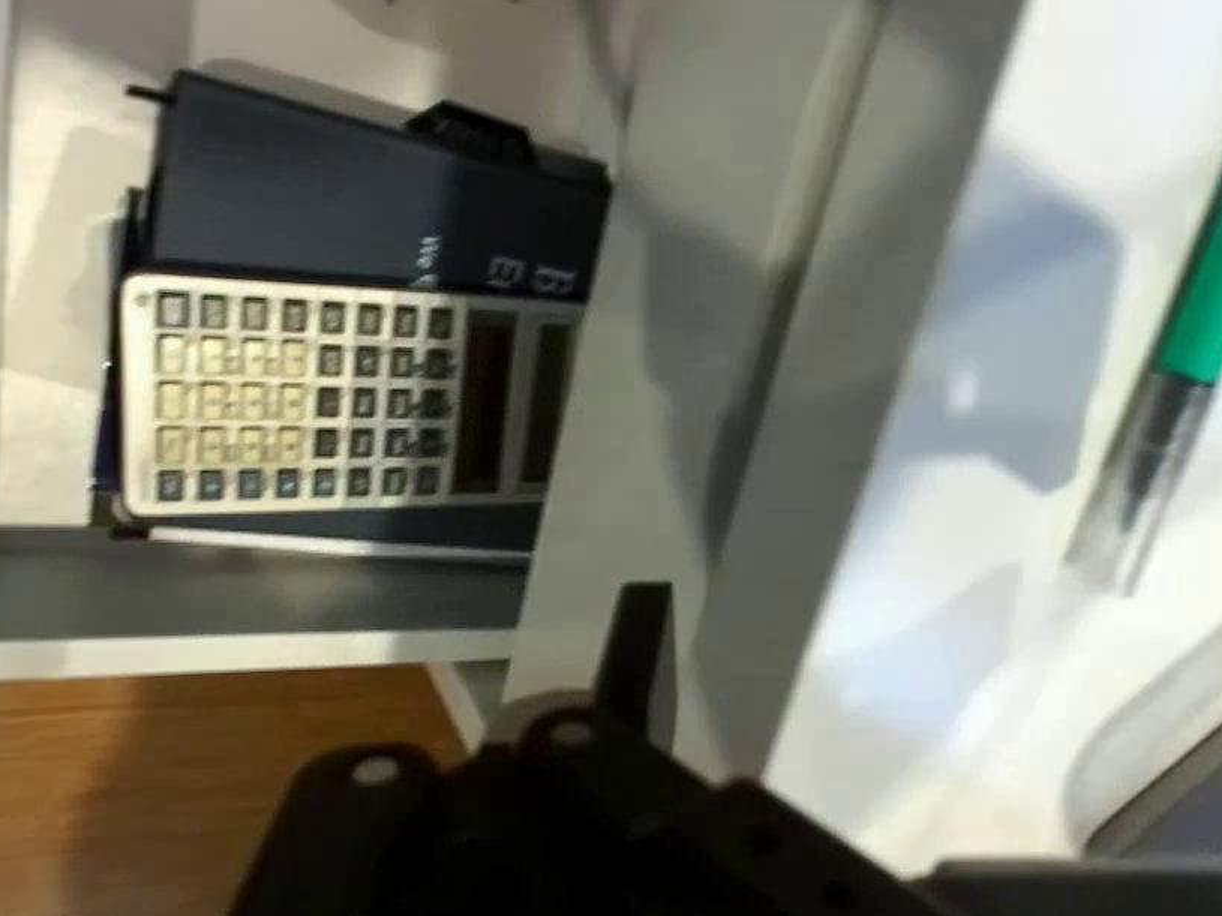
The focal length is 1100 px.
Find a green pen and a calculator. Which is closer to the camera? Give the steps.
Green pen: at (1164, 419), depth ≈ 19.3 cm
Calculator: at (317, 396), depth ≈ 33.0 cm
Compare the depths: 19.3 < 33.0
Closer to the camera: green pen
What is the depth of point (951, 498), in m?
0.182
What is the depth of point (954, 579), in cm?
19.1
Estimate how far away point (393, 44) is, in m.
0.336
